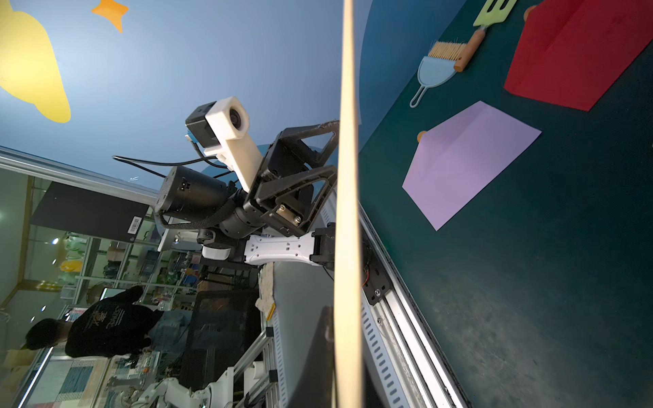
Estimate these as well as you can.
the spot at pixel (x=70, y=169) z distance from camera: 55 cm.
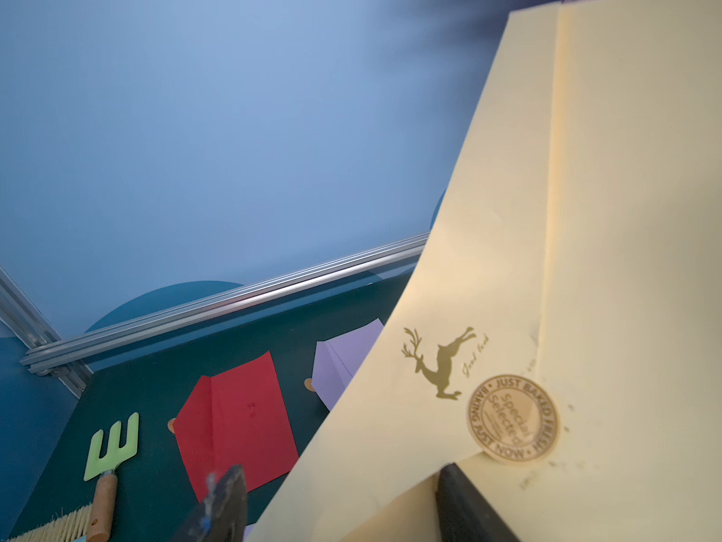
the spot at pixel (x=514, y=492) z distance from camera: 8 cm.
